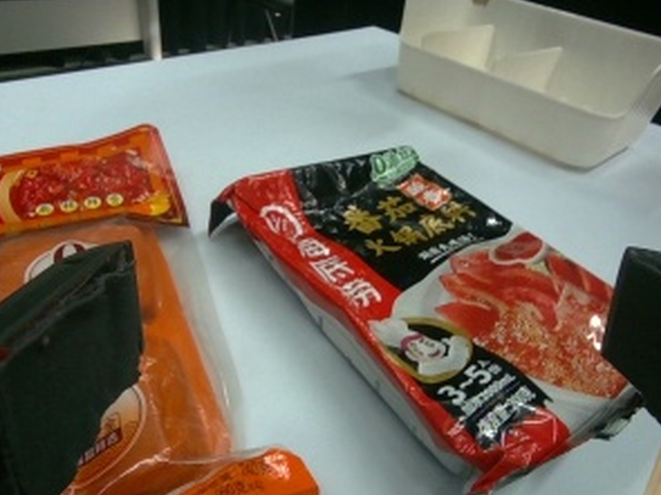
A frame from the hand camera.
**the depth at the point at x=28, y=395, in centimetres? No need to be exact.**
6

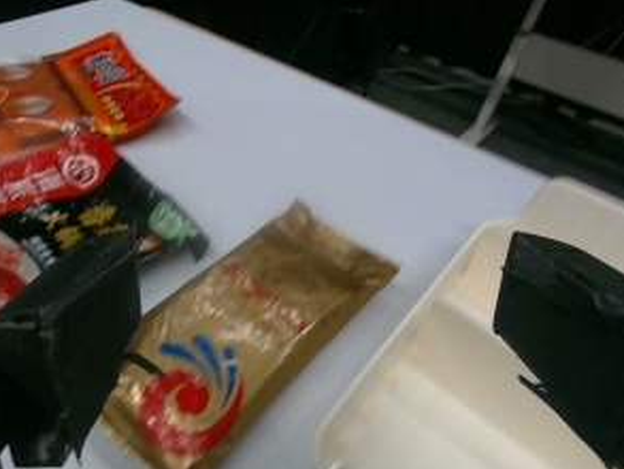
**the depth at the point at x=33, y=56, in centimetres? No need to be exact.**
49

